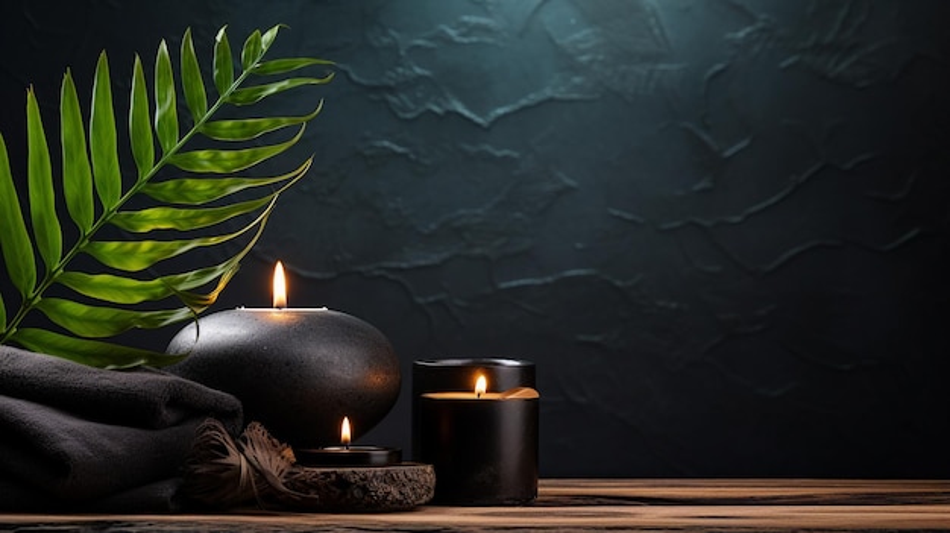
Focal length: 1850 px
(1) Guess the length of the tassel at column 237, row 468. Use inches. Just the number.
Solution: 3.1
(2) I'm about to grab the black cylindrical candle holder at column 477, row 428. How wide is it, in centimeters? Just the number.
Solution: 7.8
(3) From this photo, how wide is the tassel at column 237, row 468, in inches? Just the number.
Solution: 1.9
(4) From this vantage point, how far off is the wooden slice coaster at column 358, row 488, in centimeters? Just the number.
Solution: 106.1
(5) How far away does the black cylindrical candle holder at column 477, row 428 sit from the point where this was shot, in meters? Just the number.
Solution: 1.104
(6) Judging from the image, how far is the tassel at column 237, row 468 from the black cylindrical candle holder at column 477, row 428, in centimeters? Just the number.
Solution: 14.5
